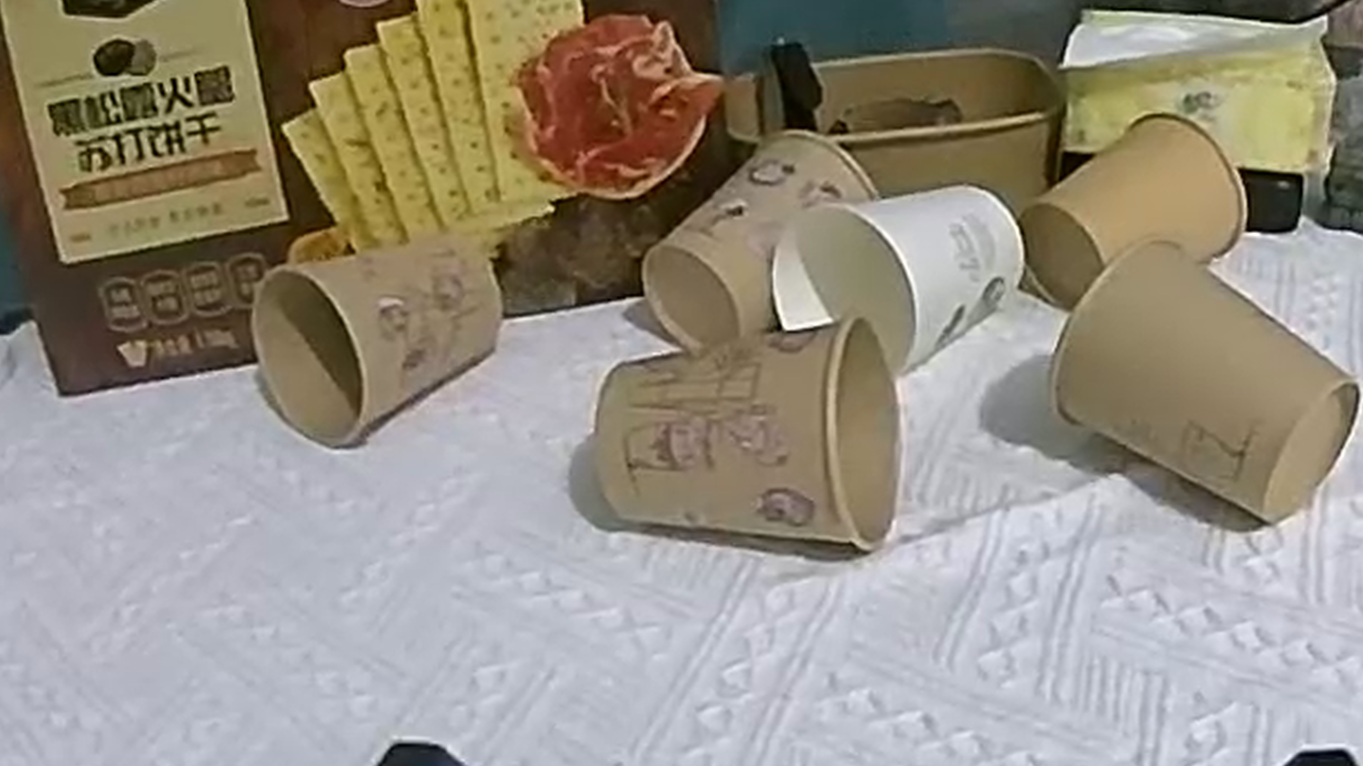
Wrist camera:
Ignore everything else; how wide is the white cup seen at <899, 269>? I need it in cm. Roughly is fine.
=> Probably around 6 centimeters.
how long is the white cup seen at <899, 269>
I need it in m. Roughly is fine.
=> Roughly 0.10 meters.
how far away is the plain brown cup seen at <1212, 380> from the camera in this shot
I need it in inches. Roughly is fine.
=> Its depth is about 16 inches.
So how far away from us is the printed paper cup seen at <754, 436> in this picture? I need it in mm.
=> Looks like 407 millimeters.
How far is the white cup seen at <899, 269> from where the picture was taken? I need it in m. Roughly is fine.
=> About 0.49 meters.
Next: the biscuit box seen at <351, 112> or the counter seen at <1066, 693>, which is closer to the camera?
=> The counter is closer.
